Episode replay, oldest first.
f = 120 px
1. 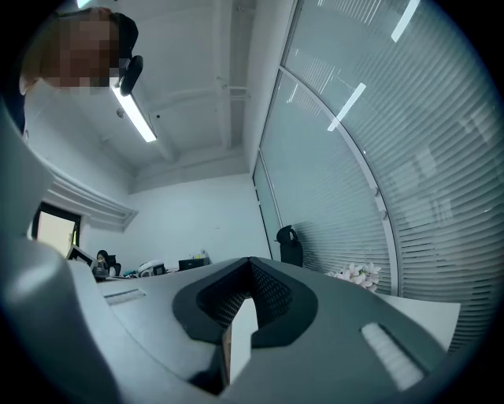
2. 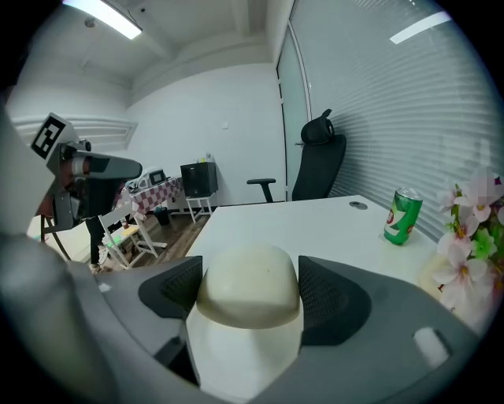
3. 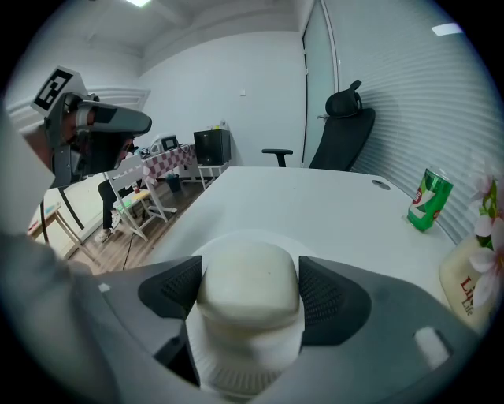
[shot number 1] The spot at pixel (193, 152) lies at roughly 2.8 metres from the camera.
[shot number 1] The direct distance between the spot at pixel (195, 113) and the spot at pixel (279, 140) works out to 1.9 metres.
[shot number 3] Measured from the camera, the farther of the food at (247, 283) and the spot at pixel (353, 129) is the spot at pixel (353, 129).
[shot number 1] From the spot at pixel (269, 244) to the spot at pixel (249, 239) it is 0.4 metres.
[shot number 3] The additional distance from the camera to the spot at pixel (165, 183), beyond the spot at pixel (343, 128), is 1.9 metres.
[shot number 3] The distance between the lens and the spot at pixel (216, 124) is 1.7 metres.
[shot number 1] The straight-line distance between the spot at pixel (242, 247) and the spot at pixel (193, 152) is 2.6 metres.
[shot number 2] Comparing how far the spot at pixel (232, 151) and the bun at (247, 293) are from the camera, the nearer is the bun at (247, 293).
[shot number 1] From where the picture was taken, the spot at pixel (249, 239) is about 2.2 metres away.
